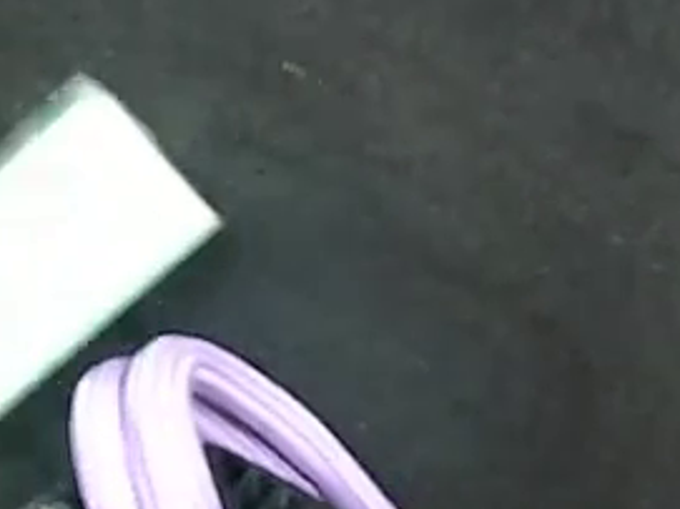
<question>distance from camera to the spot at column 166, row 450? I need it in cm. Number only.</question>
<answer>11.8</answer>
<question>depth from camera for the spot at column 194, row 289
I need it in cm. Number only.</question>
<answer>12.8</answer>
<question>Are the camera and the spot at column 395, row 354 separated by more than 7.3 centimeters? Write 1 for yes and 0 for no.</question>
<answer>1</answer>
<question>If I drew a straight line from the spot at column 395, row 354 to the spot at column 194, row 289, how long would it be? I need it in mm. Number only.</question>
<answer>25</answer>
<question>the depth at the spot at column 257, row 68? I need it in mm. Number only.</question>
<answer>123</answer>
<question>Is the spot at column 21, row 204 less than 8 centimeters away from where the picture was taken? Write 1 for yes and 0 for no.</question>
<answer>0</answer>
